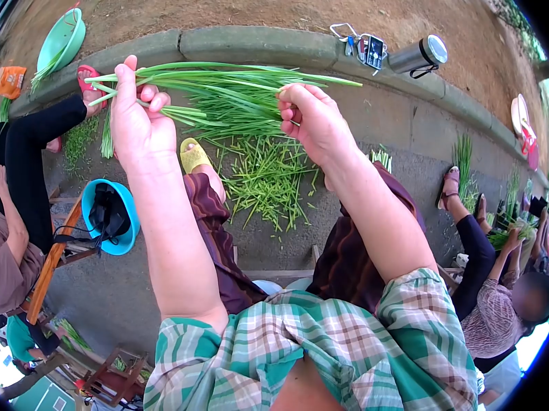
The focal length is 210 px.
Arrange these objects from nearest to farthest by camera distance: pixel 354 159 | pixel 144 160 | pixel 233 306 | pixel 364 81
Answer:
pixel 144 160 < pixel 354 159 < pixel 233 306 < pixel 364 81

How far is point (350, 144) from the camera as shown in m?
0.229

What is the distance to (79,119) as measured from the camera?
46.0 cm

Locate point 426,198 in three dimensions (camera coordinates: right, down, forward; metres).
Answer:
(0.734, -0.022, 0.818)

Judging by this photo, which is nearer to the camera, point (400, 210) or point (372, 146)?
point (400, 210)

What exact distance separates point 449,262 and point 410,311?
122.7 cm

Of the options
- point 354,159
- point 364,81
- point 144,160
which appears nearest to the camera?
point 144,160

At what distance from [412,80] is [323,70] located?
358 millimetres

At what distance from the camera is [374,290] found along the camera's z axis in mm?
327

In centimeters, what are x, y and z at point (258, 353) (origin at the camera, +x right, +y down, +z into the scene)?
(-1.4, 16.8, 19.5)

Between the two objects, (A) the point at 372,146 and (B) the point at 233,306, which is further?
(A) the point at 372,146

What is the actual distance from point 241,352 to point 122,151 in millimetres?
249

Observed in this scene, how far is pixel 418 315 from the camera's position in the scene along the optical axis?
173 mm

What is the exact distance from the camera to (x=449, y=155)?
30.36 inches

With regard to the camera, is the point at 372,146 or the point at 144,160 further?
the point at 372,146

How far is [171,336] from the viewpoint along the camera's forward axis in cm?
20.1

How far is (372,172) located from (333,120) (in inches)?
3.10

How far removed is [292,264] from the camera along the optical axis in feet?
2.780

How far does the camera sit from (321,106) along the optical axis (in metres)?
0.222

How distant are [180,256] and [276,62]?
2.347 ft

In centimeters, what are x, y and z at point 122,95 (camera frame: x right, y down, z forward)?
(-15.1, -11.1, 14.9)

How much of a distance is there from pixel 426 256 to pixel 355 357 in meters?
0.163

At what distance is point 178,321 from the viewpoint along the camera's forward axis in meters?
0.218
